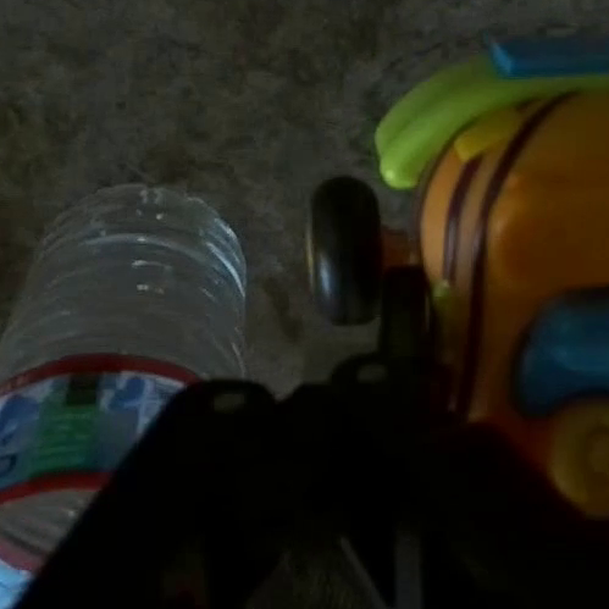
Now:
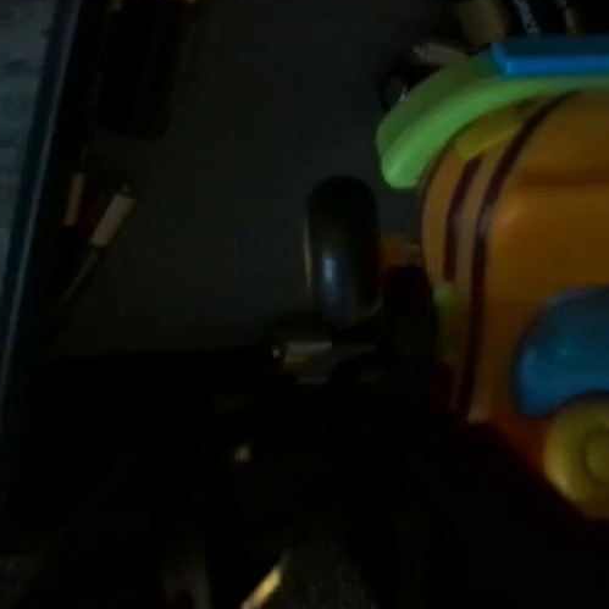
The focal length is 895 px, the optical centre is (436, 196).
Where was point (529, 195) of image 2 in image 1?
moved
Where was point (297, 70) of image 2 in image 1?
out of view
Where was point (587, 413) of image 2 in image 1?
moved
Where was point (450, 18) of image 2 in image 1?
out of view
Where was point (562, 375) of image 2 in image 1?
moved
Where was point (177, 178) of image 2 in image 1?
hidden
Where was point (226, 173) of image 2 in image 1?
out of view
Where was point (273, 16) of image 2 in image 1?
out of view
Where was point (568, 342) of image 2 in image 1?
moved
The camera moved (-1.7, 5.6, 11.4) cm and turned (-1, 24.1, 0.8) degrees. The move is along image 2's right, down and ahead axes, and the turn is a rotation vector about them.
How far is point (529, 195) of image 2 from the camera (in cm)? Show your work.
Same point in image 1: it moved, so can't triangulate
Depth ≈ 13.8 cm
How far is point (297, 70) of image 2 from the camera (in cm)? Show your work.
Same point in image 1: out of view, so can't triangulate
Depth ≈ 22.9 cm
